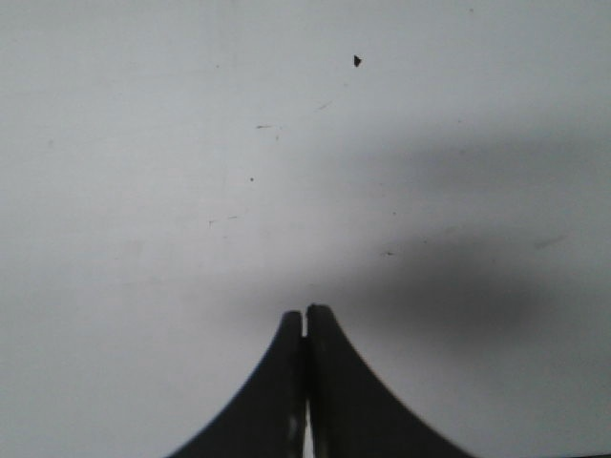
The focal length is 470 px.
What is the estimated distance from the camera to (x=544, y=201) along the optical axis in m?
0.252

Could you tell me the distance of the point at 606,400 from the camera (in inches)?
10.39

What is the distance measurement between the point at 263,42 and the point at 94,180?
0.371 ft

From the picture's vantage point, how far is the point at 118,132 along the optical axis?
0.245 meters

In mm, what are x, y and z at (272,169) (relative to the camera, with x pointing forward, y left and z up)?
(248, 16, 26)

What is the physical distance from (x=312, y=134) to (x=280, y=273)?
7.7 centimetres

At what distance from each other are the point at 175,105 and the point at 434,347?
19.0 centimetres

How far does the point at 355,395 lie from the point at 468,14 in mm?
224

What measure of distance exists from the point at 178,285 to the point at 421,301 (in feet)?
0.435

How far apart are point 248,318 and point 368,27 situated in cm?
16.5

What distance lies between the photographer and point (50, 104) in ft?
0.796

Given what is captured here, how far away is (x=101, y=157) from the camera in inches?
9.70

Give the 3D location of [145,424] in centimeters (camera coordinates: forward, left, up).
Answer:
(26.3, 8.7, -11.4)

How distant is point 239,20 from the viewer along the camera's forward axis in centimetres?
23.9

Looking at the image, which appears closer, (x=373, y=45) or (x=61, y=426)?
(x=373, y=45)

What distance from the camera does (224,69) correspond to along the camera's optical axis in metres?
0.242

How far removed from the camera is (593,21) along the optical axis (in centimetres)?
24.1

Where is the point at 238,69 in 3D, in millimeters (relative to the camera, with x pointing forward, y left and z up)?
(242, 33, 76)

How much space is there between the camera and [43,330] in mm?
256

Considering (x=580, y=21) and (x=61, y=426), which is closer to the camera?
(x=580, y=21)
